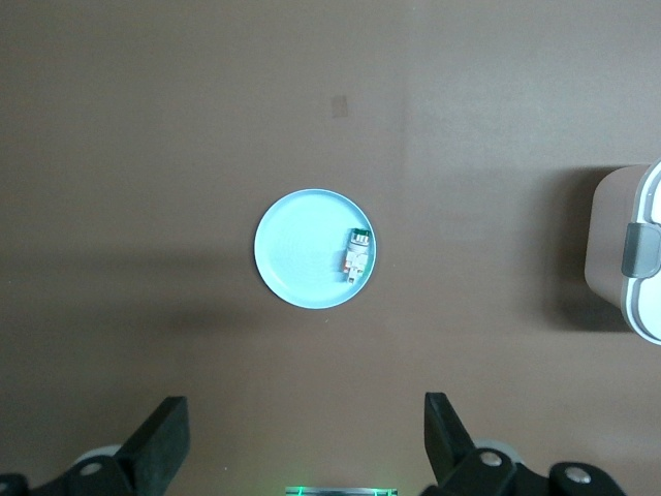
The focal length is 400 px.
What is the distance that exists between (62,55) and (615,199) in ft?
2.643

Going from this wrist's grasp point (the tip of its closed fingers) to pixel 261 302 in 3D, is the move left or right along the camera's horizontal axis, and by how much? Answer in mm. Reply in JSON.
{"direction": "left", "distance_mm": 106}

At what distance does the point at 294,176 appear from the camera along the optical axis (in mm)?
607

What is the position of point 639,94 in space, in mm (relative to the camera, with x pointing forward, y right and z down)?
(571, 440, -227)

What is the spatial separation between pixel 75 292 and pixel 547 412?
2.651 ft

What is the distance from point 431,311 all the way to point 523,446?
292 mm

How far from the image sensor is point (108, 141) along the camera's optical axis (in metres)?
0.607

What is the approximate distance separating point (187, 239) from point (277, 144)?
206mm

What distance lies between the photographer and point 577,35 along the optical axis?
55.9cm

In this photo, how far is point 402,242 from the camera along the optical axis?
2.036 ft

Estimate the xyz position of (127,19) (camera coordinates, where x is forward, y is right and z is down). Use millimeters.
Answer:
(575, -300, -338)

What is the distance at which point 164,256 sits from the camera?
0.637 meters

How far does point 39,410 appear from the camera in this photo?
69.4 cm

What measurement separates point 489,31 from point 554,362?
0.518 m

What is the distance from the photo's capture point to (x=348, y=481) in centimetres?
70.0

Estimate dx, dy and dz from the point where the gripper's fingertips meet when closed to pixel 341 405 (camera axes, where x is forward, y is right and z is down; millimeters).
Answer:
(509, 22, 196)

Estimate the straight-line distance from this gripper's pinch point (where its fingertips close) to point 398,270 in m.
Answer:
0.478

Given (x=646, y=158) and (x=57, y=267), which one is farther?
(x=57, y=267)

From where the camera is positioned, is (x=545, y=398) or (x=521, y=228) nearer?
(x=521, y=228)

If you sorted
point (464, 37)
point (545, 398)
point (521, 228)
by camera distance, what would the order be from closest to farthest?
point (464, 37), point (521, 228), point (545, 398)

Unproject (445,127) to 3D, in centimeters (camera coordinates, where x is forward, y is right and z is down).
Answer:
(58.8, 16.4, -18.4)

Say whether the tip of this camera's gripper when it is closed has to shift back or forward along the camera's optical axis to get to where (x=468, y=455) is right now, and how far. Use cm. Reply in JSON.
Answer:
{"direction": "back", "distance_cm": 5.4}

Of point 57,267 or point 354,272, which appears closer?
point 354,272

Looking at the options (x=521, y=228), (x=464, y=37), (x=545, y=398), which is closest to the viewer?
(x=464, y=37)

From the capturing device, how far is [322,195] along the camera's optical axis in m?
0.607

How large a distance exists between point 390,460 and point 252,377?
28.0cm

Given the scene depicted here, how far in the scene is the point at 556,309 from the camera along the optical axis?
63.1 cm
